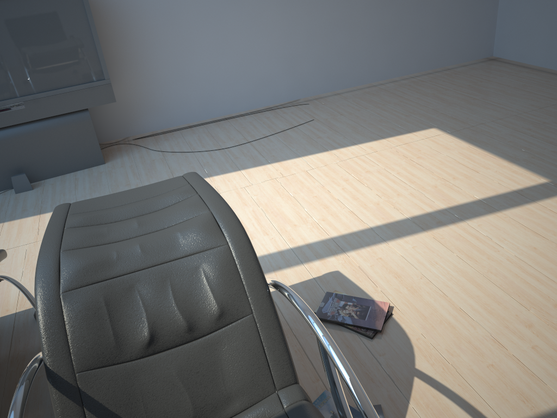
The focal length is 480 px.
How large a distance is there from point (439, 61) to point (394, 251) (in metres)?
3.73

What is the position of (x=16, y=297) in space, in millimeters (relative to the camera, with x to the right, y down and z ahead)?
(-1444, 487, 2660)

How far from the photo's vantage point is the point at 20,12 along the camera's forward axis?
3575mm

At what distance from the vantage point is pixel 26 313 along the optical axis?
2525 mm

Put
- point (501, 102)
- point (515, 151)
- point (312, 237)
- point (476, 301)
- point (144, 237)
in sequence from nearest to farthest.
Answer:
1. point (144, 237)
2. point (476, 301)
3. point (312, 237)
4. point (515, 151)
5. point (501, 102)

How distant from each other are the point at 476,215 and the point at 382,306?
1.04 metres

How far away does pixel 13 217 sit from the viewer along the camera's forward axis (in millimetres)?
3512

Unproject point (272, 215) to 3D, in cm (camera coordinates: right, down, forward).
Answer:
(-4, 4, 314)

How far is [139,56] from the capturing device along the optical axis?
441cm

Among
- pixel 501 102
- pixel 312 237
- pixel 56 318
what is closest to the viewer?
pixel 56 318

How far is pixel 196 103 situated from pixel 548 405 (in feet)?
12.9

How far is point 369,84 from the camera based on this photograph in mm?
5395

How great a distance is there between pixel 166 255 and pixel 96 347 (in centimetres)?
37

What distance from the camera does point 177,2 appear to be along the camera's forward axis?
4.33 meters

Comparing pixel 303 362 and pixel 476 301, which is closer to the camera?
pixel 303 362

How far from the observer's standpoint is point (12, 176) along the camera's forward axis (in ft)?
13.0

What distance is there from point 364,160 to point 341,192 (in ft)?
1.77

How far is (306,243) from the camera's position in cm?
282

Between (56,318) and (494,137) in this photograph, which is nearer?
(56,318)

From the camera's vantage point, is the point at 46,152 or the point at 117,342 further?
the point at 46,152

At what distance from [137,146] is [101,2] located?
4.14 feet

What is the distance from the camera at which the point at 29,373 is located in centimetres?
130

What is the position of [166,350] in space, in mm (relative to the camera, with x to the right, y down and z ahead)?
(-349, 440, 1505)
